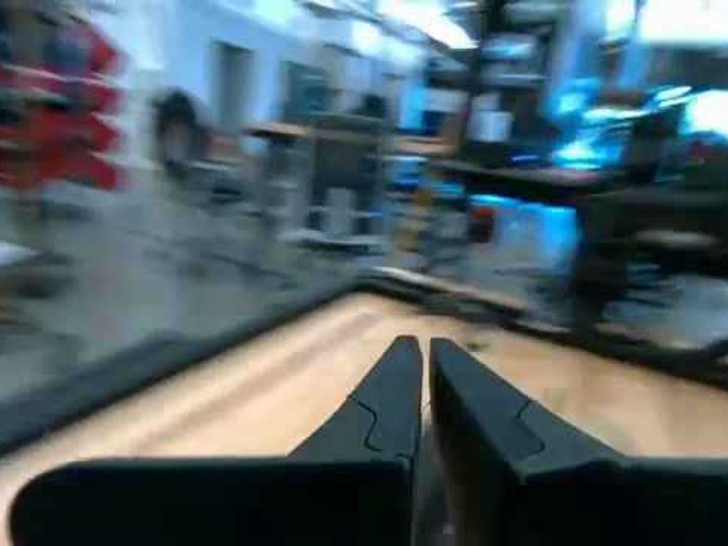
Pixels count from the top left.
How much further away from here is the spot at pixel [106, 419] than the spot at pixel [486, 413] in feet? about 1.2 ft
Which is nearer to the camera, would you say: the spot at pixel [40, 111] or the spot at pixel [69, 176]? the spot at pixel [40, 111]
Which is nearer to the camera, would you say: the spot at pixel [273, 135] or the spot at pixel [216, 216]? the spot at pixel [273, 135]
From this vantage point, how far off is the spot at pixel [175, 431] in feet? about 1.4 ft
What's the straight distance from the spot at pixel [273, 135] over to the spot at pixel [106, 419] in feet? about 8.1 ft
How far do you reckon the spot at pixel [175, 431] is from the spot at pixel [40, 111] in feet? about 9.4 ft
